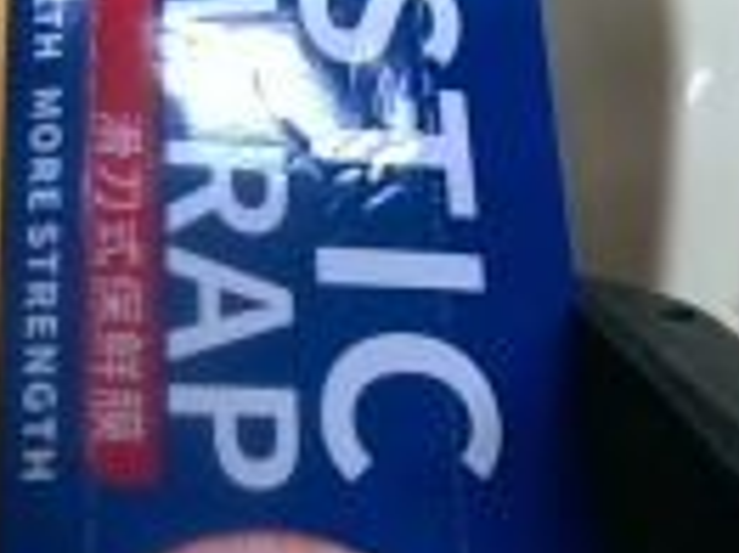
distance from the spot at pixel (x=369, y=8) to the glossy blue plastic wrap box at (x=290, y=318) = 3cm
the spot at pixel (x=64, y=386) distance from the spot at pixel (x=736, y=160) = 7cm
dist the spot at pixel (x=431, y=93) to the spot at pixel (x=279, y=538) = 4cm
the glossy blue plastic wrap box at (x=290, y=318) distance to camera = 9cm
the spot at pixel (x=736, y=160) observed depth = 12cm
depth of the spot at pixel (x=369, y=8) = 11cm
